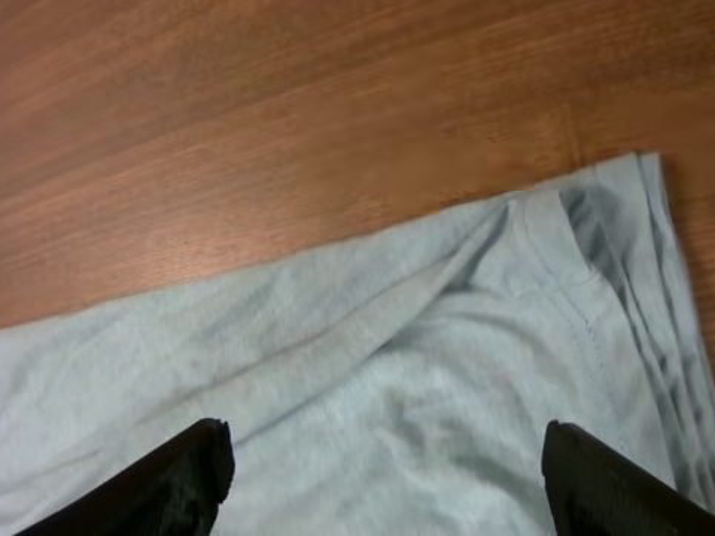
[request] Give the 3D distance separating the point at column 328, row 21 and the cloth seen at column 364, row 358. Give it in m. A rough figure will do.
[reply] About 0.17 meters.
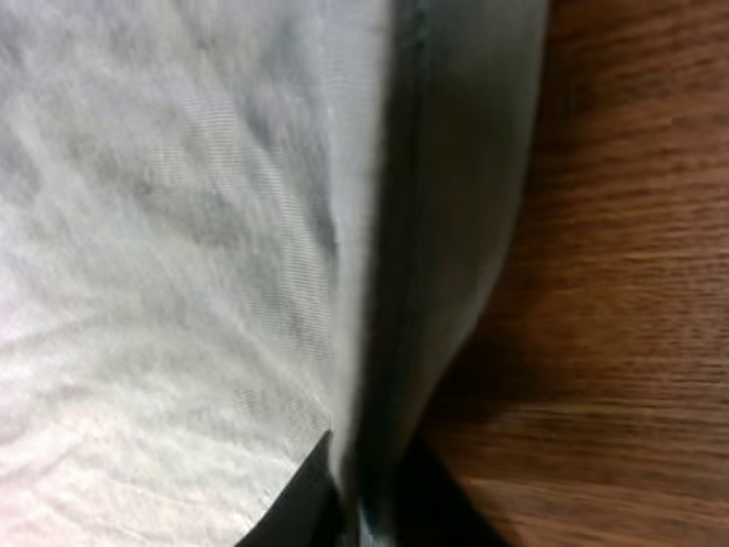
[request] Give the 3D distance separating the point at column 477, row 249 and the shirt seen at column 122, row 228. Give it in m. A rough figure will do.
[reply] About 0.07 meters.
